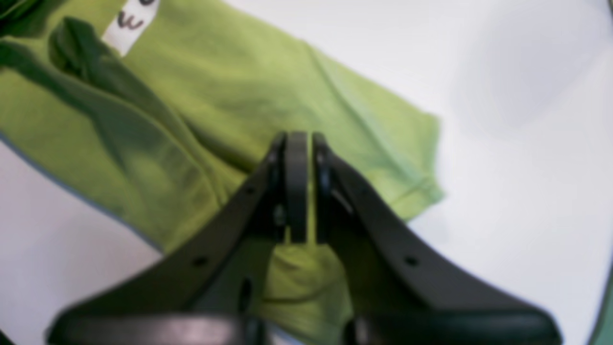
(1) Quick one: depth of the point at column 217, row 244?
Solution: 6.3cm
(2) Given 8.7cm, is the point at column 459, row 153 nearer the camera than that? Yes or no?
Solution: No
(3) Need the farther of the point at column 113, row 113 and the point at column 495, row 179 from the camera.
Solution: The point at column 495, row 179
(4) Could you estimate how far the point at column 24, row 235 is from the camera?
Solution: 14.3cm
